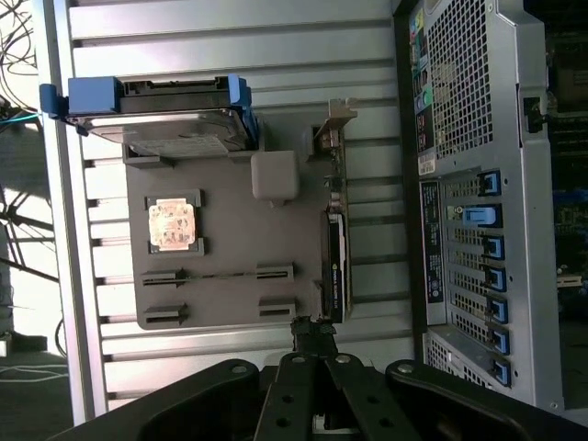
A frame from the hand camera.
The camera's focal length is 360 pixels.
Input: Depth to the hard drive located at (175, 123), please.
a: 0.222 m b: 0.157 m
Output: a
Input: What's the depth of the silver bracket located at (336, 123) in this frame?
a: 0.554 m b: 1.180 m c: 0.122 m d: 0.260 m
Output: d
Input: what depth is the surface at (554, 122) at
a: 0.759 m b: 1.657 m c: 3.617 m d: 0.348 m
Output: d
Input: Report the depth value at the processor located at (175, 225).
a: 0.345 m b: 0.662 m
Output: a
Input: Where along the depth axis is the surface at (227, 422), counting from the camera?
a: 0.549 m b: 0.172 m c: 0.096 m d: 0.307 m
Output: c
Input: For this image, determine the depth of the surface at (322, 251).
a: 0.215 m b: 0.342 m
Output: b
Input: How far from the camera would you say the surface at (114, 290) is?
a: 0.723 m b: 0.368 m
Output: b
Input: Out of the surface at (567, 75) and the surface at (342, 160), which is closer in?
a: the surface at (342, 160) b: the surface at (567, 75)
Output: a
